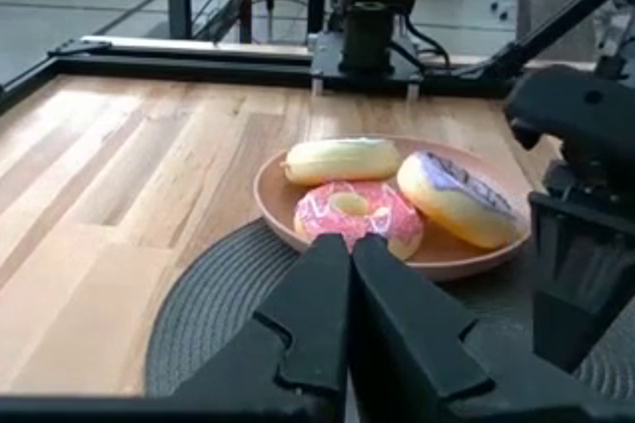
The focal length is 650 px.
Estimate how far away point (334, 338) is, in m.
0.069
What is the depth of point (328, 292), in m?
0.081
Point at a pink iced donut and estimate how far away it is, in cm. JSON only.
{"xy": [350, 214], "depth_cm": 39.8}
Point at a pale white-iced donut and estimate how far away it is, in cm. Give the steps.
Location: (340, 160)
Opposite edges: (282, 164), (399, 156)
Span in the image = √((399 - 282)² + (164 - 156)²) = 117 px
Actual span ≈ 8.4 cm
Distance = focal length · actual span / span in the image = 650 · 8.4 / 117 = 46.7 cm
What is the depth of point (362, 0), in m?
0.702
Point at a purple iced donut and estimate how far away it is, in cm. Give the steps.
Location: (464, 198)
Opposite edges: (402, 164), (515, 239)
Span in the image = √((515 - 402)² + (239 - 164)²) = 136 px
Actual span ≈ 8.6 cm
Distance = focal length · actual span / span in the image = 650 · 8.6 / 136 = 41.1 cm
